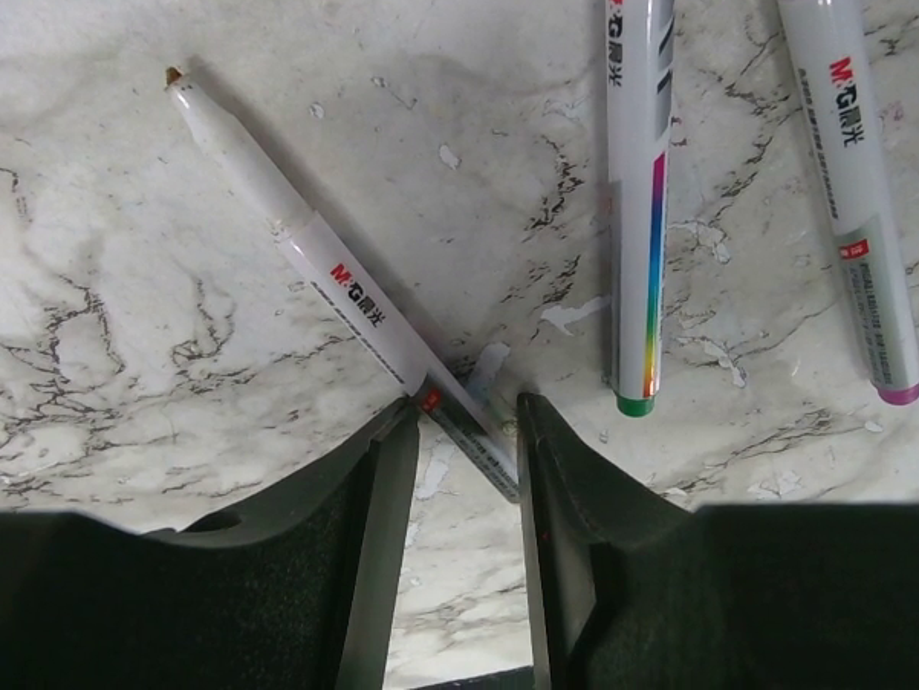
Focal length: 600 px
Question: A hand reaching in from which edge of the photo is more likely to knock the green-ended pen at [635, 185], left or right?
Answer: right

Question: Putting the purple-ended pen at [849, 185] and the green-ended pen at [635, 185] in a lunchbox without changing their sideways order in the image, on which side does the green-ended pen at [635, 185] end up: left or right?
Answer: left

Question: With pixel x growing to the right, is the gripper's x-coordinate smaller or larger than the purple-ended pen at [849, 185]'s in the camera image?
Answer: smaller

